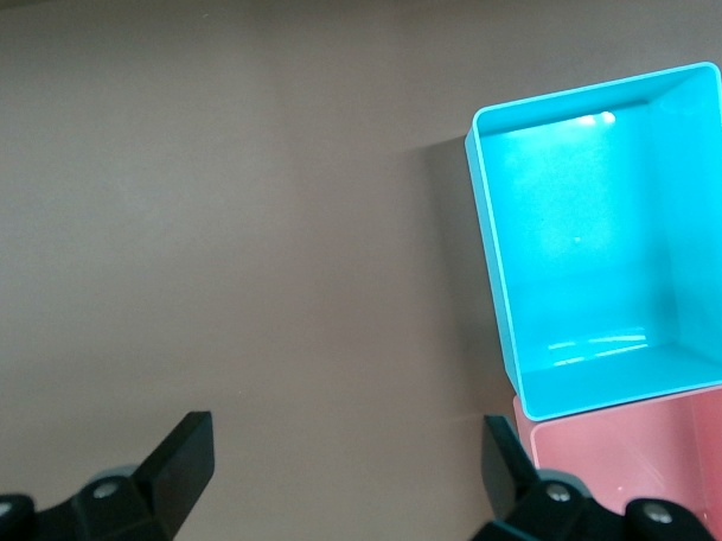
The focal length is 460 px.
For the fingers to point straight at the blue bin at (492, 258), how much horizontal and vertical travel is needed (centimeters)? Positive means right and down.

+13.2, -2.2

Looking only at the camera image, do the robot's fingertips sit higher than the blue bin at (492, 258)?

no

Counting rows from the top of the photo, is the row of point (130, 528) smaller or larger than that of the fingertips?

larger

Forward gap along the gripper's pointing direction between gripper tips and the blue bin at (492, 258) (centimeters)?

33.1

